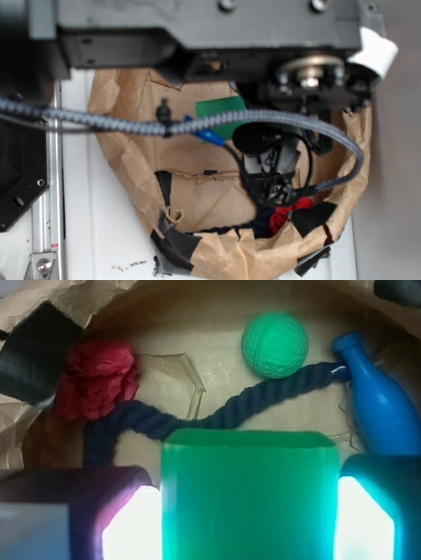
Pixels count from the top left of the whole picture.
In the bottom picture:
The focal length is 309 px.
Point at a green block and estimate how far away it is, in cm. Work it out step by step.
Pixel: (250, 512)
Opposite edges: (162, 512), (336, 512)
Size in pixels = 336 − 162 = 174 px
True size ≈ 3.9 cm
Distance from the camera = focal length × true size ÷ size in pixels = 309 × 3.9 ÷ 174 = 6.9 cm
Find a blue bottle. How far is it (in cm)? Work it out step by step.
Pixel: (381, 409)
Opposite edges: (353, 411), (402, 388)
Size in pixels = √((402 − 353)² + (411 − 388)²) = 54 px
True size ≈ 3.1 cm
Distance from the camera = focal length × true size ÷ size in pixels = 309 × 3.1 ÷ 54 = 17.7 cm
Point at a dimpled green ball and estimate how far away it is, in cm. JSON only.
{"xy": [274, 343], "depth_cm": 17.6}
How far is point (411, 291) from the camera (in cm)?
9.9
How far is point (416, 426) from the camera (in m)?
0.174
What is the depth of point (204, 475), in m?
0.068
